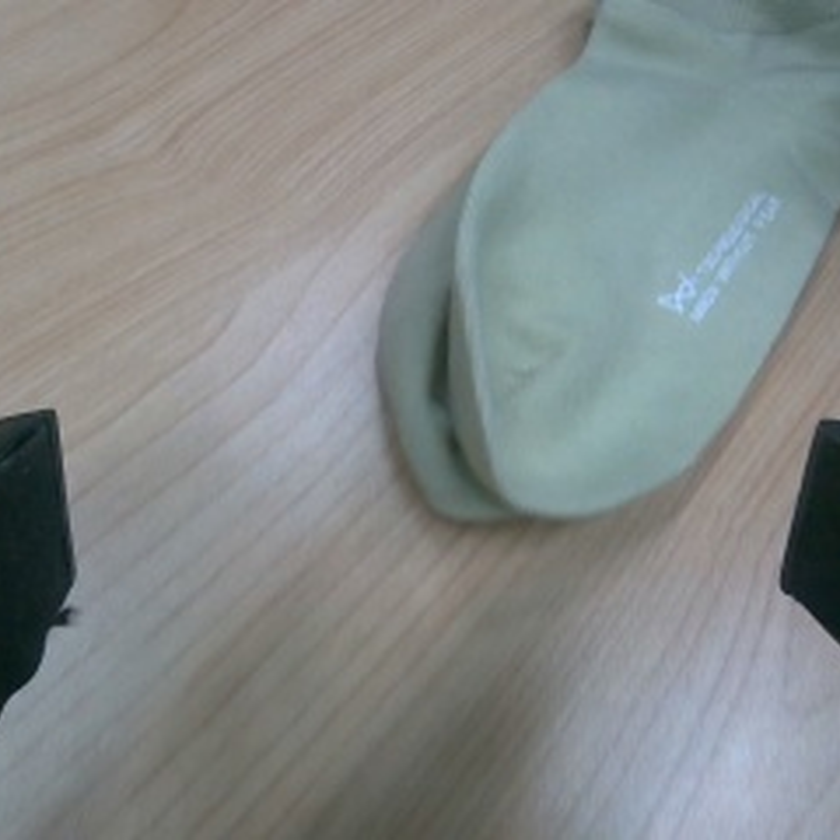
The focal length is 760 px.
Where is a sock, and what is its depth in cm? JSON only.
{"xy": [670, 176], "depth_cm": 18.4}
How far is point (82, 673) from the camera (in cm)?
12.6
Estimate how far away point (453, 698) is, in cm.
12.9
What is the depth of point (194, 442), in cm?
14.9
